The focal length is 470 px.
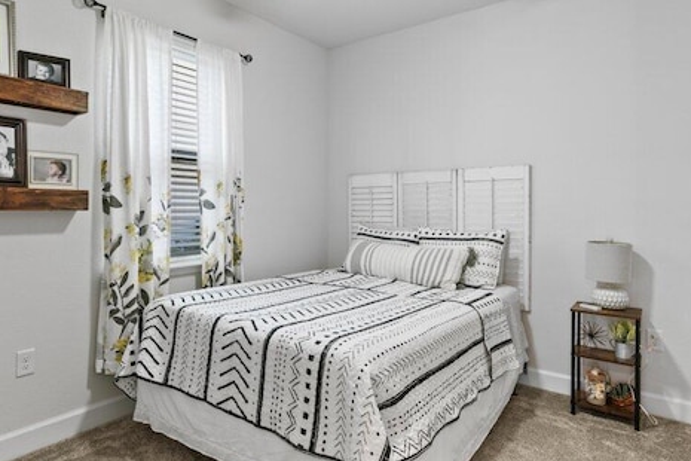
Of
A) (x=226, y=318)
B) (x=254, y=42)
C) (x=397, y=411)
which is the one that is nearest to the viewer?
(x=397, y=411)

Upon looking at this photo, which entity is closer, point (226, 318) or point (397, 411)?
point (397, 411)

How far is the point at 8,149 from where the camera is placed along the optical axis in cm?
201

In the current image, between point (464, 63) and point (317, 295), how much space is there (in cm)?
203

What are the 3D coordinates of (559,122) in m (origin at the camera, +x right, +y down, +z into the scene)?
(1.37, -0.70, 3.08)

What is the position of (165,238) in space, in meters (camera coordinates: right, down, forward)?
(-1.06, 0.05, 2.66)

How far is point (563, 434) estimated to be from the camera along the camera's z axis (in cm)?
257

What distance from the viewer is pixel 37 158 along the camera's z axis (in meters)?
2.13

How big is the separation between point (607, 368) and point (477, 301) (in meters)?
1.01

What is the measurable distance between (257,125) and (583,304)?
2.45 m

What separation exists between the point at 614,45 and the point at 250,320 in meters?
2.67

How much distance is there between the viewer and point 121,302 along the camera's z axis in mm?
2453

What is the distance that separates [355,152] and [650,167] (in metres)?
2.06

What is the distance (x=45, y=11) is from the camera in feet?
7.04

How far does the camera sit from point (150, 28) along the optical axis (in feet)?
8.44

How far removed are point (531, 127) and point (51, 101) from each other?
2.86m

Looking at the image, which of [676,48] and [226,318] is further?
[676,48]

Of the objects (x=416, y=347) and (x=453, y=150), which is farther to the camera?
(x=453, y=150)

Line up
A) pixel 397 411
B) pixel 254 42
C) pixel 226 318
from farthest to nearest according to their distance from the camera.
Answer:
pixel 254 42
pixel 226 318
pixel 397 411

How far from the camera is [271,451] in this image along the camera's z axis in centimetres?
189

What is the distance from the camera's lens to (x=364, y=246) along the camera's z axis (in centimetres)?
345

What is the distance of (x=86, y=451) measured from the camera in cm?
223

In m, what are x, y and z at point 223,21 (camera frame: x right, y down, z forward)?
(-0.85, -1.46, 3.09)
